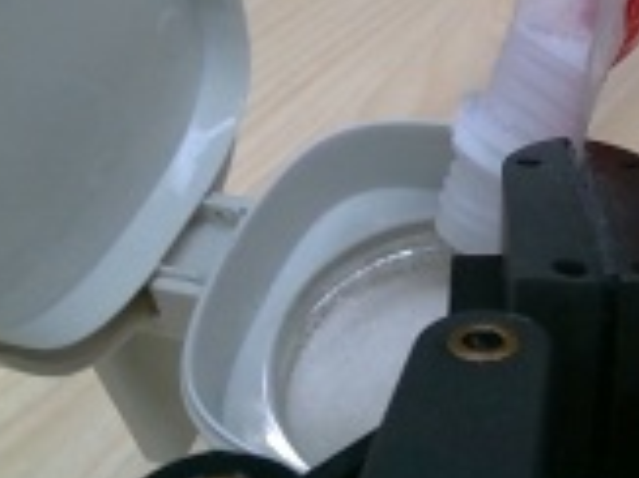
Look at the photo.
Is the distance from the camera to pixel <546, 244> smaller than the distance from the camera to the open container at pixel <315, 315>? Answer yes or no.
Yes

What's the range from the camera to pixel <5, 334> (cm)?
13

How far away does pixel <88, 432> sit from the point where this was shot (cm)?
26

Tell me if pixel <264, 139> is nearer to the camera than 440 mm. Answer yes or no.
Yes

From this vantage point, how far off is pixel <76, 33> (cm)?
14

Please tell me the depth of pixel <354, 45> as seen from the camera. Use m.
0.35

